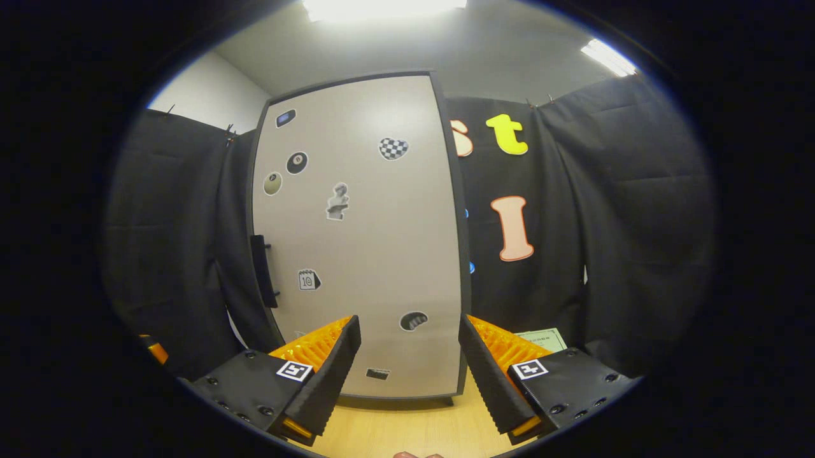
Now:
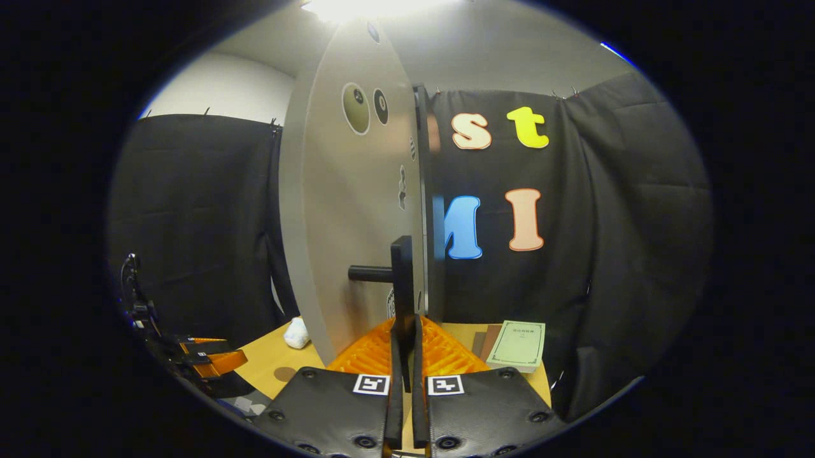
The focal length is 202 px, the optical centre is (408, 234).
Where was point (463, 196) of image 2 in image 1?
hidden
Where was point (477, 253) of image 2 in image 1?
hidden
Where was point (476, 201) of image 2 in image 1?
hidden
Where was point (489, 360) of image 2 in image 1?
hidden
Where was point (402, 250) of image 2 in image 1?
moved
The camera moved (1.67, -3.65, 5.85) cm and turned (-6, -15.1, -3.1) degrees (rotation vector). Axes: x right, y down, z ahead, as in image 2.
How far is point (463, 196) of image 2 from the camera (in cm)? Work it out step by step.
Match in image 1: hidden, so can't triangulate
Estimated depth ≈ 86.9 cm
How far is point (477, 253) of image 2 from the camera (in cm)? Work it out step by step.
Match in image 1: hidden, so can't triangulate
Estimated depth ≈ 87.3 cm
